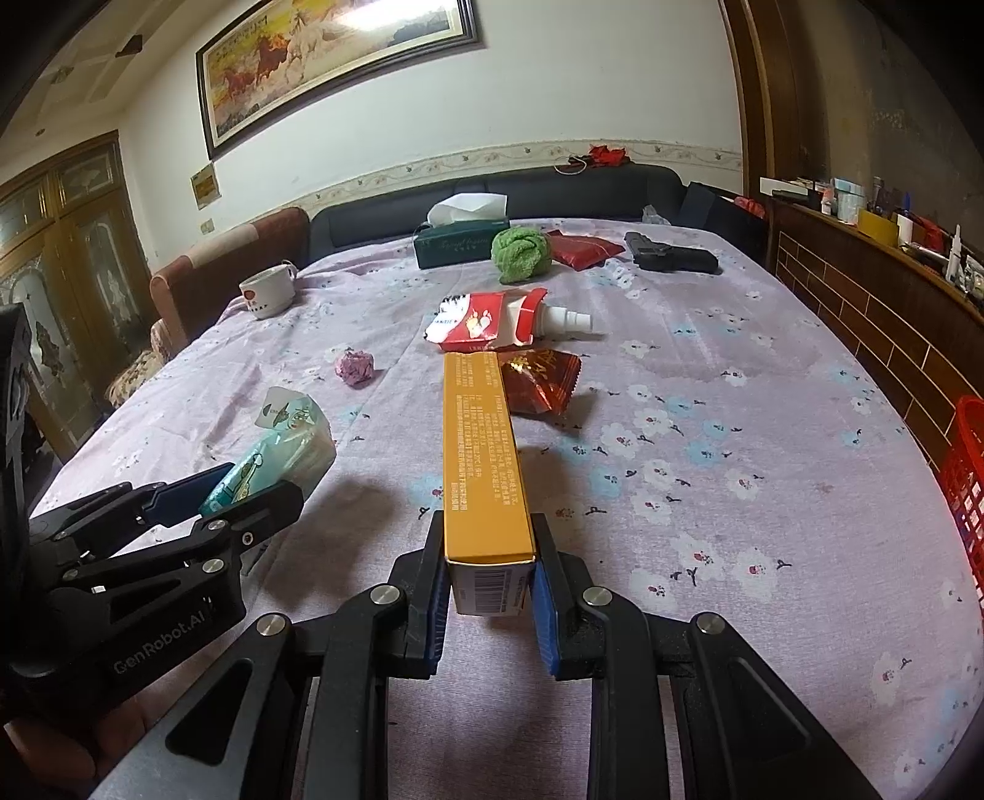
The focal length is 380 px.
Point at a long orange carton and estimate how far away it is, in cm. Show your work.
Pixel: (483, 455)
Edges: (443, 485), (522, 482)
Span in pixels = √((522 - 443)² + (485 - 482)²) = 79 px
Real span ≈ 2.3 cm
Distance = focal length · real span / span in pixels = 380 · 2.3 / 79 = 11.1 cm
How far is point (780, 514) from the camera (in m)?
0.14
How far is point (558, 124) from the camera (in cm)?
126.2
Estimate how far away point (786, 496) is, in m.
0.14
